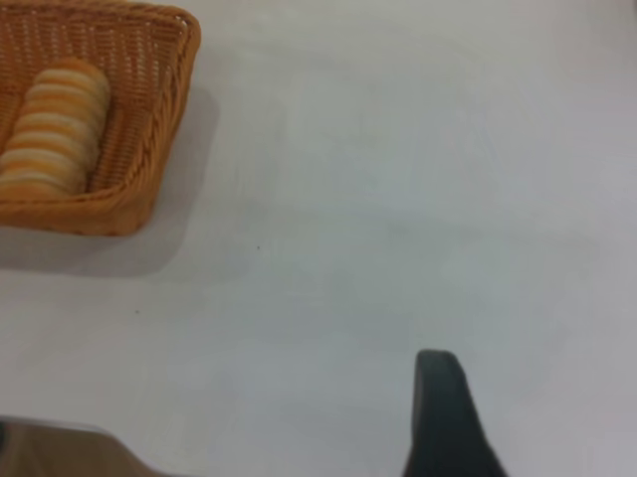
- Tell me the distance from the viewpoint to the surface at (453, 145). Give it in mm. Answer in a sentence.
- Measured from the camera, the surface at (453, 145) is 538 mm away.
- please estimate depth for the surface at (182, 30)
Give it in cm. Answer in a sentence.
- Seen from the camera, the surface at (182, 30) lies at a depth of 48 cm.
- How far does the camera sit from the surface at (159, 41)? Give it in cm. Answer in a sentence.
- From the viewpoint of this photo, the surface at (159, 41) is 50 cm away.
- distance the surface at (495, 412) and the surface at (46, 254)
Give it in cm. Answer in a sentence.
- The 3D distance between the surface at (495, 412) and the surface at (46, 254) comes to 35 cm.
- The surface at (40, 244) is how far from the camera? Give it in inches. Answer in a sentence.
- In camera coordinates, the surface at (40, 244) has a depth of 19 in.
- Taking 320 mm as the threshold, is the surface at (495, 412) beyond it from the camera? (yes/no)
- Yes
